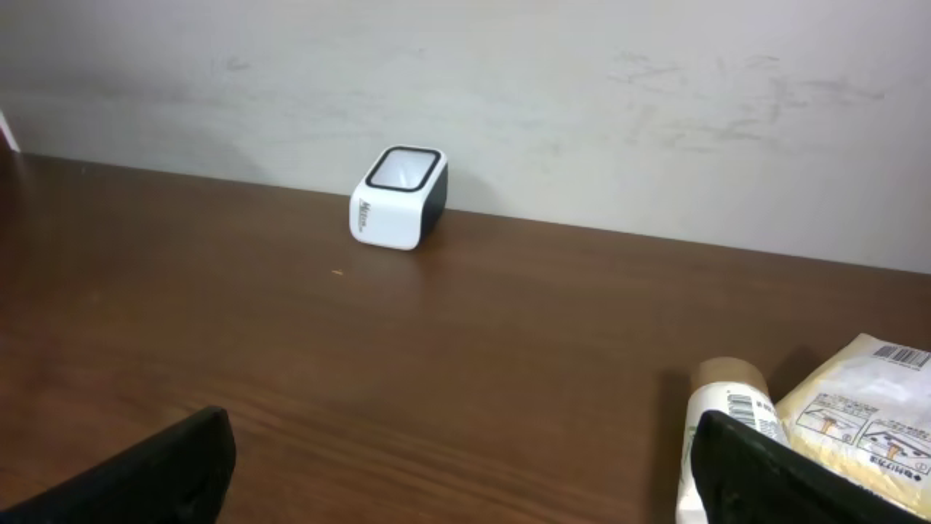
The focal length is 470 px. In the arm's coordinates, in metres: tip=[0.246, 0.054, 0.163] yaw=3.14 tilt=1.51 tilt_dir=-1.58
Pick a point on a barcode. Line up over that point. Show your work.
Barcode: pixel (896, 354)
Spot straight below the gripper: below the picture
Error right in the picture ≈ 0.287 m
Error up in the picture ≈ 0.176 m
Picture right, in the arm's axes = (cos(yaw), sin(yaw)) = (cos(3.14), sin(3.14)) = (-1.000, 0.002)
Picture up, in the arm's axes = (-sin(yaw), cos(yaw)) = (-0.002, -1.000)
Move = error right · picture right + error up · picture up = 0.287 · (-1.000, 0.002) + 0.176 · (-0.002, -1.000) = (-0.287, -0.175) m
Target = tip + move = (0.246, 0.054) + (-0.287, -0.175) = (-0.041, -0.121) m
Length of the move = √((-0.287)² + (-0.175)²) = 0.336 m
Lined up to begin with (within 0.02 m)? 0.336 ≥ 0.02, so no
